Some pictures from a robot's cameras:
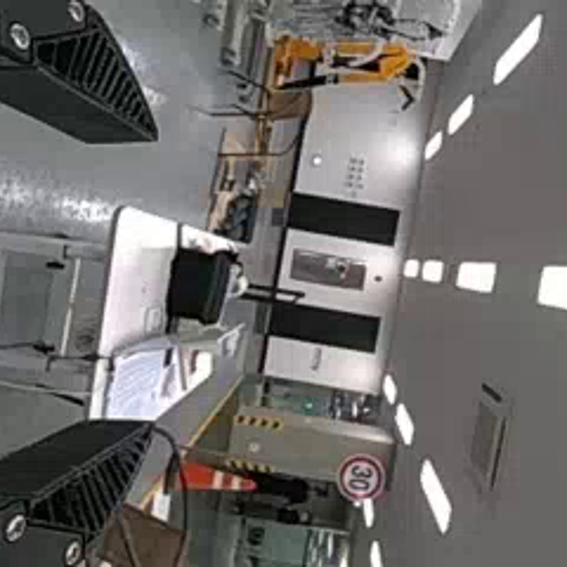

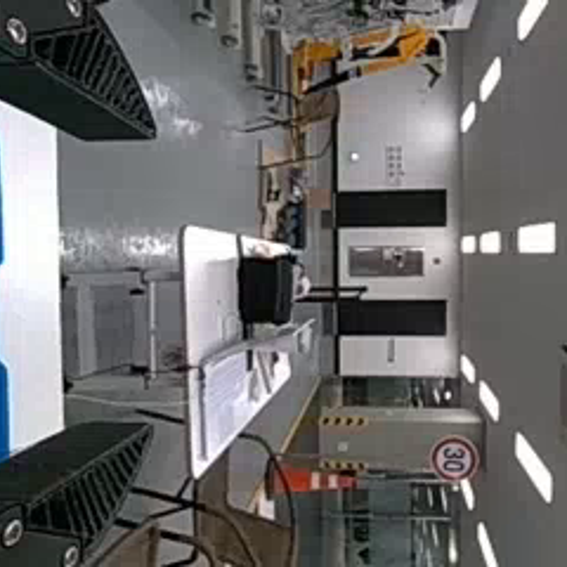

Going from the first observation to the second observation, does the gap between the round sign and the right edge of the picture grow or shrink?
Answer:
shrink
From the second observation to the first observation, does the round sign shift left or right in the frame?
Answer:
left
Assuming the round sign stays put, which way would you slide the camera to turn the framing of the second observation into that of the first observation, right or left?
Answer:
right
